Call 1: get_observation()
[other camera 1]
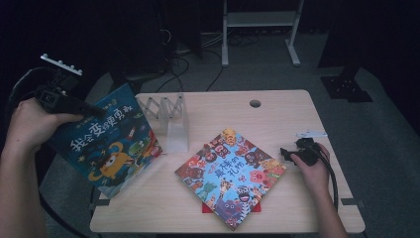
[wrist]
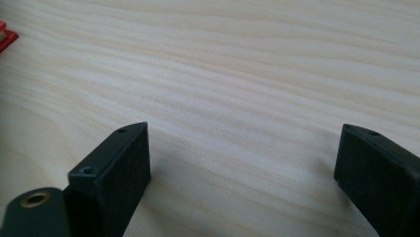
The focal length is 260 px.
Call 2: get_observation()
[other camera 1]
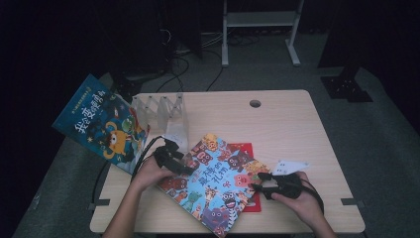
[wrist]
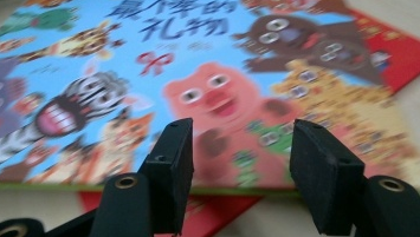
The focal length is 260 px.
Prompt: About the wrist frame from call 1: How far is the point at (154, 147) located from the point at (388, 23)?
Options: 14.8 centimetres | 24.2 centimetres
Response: 14.8 centimetres

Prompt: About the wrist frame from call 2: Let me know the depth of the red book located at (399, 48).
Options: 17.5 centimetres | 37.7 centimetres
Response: 17.5 centimetres

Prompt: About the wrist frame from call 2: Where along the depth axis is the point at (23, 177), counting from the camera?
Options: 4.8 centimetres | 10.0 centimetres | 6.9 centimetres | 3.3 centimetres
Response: 10.0 centimetres

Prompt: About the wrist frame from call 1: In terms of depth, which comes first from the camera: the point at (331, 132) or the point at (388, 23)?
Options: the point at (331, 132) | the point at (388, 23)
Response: the point at (331, 132)

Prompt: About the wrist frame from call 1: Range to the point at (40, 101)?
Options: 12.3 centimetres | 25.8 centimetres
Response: 12.3 centimetres

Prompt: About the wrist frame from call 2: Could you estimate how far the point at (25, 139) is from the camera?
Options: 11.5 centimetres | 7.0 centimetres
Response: 11.5 centimetres

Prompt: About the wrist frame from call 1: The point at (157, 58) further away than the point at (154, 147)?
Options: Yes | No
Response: Yes

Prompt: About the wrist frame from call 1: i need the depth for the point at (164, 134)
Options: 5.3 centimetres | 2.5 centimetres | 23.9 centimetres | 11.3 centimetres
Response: 11.3 centimetres

